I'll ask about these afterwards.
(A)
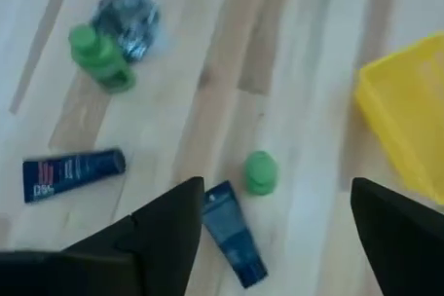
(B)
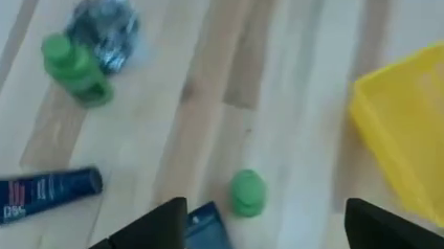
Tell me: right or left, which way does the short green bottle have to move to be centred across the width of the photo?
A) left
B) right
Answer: B
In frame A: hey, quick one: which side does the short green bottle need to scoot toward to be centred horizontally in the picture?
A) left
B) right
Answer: B
